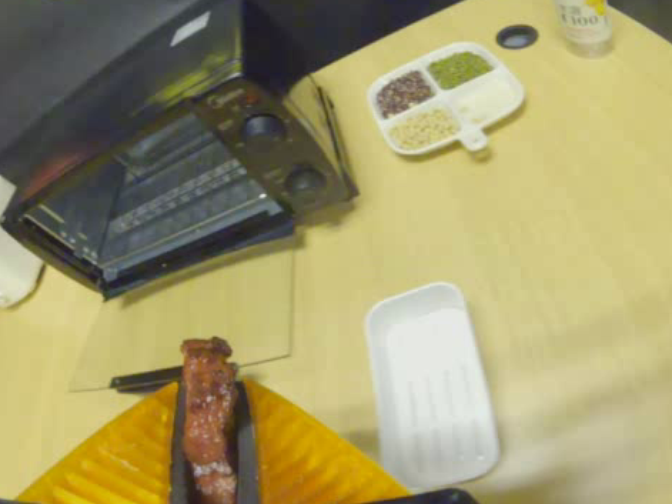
Which is nearer to the camera, would you say: the point at (x=316, y=192) or the food located at (x=209, y=434)? Answer in JSON. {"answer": "food located at (x=209, y=434)"}
Compute the depth of the open toaster oven located at (x=180, y=177) in camera coordinates. Measure in centimetres. Answer in JSON. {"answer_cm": 55.6}
Could you estimate how far the point at (x=263, y=176) is from the camera in centimetres? Answer in JSON. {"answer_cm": 40.0}
Given 31 centimeters, is the point at (x=169, y=27) nearer the camera than that? Answer in JSON. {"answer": false}
Estimate the camera's range to the point at (x=385, y=172). Measure in centimetres. Answer in JSON. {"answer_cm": 47.7}
